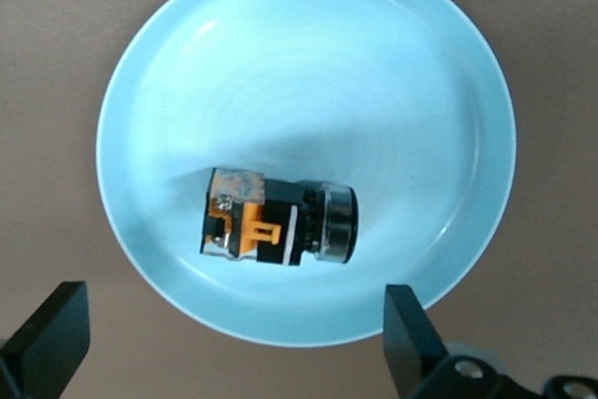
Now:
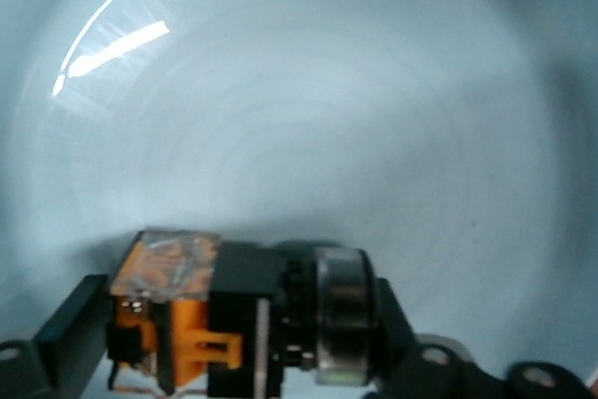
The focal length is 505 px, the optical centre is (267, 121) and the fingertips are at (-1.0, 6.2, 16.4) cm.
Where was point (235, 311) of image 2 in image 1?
[279, 211]
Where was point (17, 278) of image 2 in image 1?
[129, 191]
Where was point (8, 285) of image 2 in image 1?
[124, 195]
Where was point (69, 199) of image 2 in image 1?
[164, 144]
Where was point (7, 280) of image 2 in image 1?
[123, 192]
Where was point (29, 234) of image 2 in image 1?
[136, 164]
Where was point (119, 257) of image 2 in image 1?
[207, 180]
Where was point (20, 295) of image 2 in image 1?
[131, 202]
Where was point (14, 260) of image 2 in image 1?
[127, 180]
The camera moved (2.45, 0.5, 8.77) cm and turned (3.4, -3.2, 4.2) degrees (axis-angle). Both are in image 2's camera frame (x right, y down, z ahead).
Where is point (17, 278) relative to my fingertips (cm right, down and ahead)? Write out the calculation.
Match in image 1: (129, 191)
Lens distortion: small
With the camera's turn undone = (129, 191) rotated by (-3.4, 3.2, -4.2) degrees = (164, 230)
Shift in x = 164 - 17 = 147 px
Pixels from centre = 164 - 267 = -103 px
Depth = (focal length * move right - pixels from centre * move ahead) / shift = (505 * 2.45 - (-103) * 8.77) / 147 = (1237.25 - (-903.31)) / 147 = 2140.56 / 147 = 14.6 cm
Right of the camera = (x - centre x) * depth / focal length = (17 - 267) * 14.6 / 505 = -7.2 cm
Down from the camera = (y - centre y) * depth / focal length = (278 - 121) * 14.6 / 505 = 4.5 cm
From the fingertips = (right, down, depth) - fingertips = (-7.2, 4.5, 14.6) - (-1.0, 6.2, 16.4) = (-6.2, -1.7, -1.8) cm
Between the fingers? no
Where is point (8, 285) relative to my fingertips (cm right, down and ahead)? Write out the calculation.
Match in image 1: (124, 195)
Lens distortion: small
With the camera's turn undone = (124, 195) rotated by (-3.4, 3.2, -4.2) degrees = (159, 234)
Shift in x = 159 - 8 = 151 px
Pixels from centre = 159 - 267 = -108 px
Depth = (focal length * move right - pixels from centre * move ahead) / shift = (505 * 2.45 - (-108) * 8.77) / 151 = (1237.25 - (-947.16)) / 151 = 2184.41 / 151 = 14.5 cm
Right of the camera = (x - centre x) * depth / focal length = (8 - 267) * 14.5 / 505 = -7.4 cm
Down from the camera = (y - centre y) * depth / focal length = (285 - 121) * 14.5 / 505 = 4.7 cm
From the fingertips = (right, down, depth) - fingertips = (-7.4, 4.7, 14.5) - (-1.0, 6.2, 16.4) = (-6.4, -1.5, -1.9) cm
Between the fingers? no
